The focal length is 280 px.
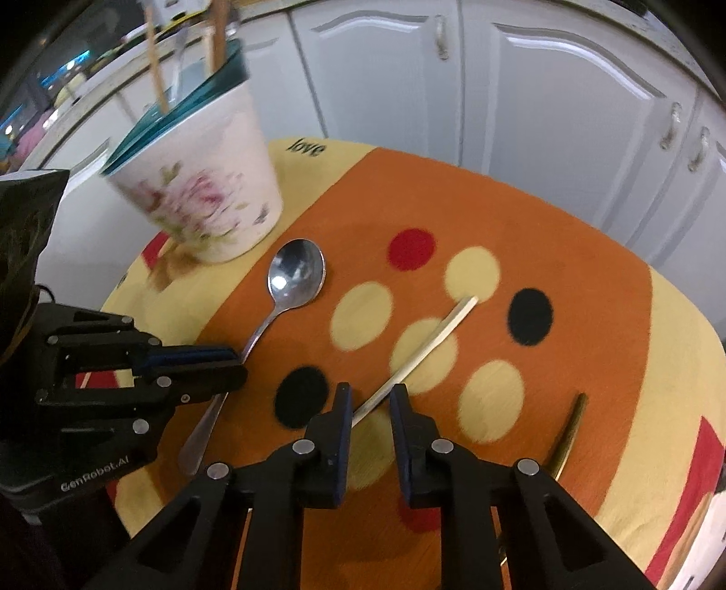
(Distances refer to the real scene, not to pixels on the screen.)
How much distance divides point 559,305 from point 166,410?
8.18 inches

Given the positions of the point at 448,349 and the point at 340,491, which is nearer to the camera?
the point at 340,491

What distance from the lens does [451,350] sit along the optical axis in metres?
0.135

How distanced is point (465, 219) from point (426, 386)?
0.115 m

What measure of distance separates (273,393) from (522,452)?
0.129 meters

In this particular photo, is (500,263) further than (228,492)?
Yes

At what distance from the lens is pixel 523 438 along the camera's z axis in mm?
109

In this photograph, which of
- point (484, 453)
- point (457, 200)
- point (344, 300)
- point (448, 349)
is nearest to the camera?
point (484, 453)

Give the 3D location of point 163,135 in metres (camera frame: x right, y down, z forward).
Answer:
(-0.100, -0.093, 0.088)

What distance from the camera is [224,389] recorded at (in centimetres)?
13.4

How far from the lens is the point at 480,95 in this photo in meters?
0.385

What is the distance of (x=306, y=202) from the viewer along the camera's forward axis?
0.673 feet

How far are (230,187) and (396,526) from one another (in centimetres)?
20.3

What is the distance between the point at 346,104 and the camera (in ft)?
1.974

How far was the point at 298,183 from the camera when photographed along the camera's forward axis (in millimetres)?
221

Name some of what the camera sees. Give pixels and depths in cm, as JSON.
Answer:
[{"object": "floral pot", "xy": [204, 200], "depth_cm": 13.7}, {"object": "orange-and-yellow dotted cloth", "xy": [567, 254], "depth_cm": 14.6}]

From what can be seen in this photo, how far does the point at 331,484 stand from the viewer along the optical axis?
0.236 ft

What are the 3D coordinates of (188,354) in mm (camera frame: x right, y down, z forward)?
(-91, 16, 124)
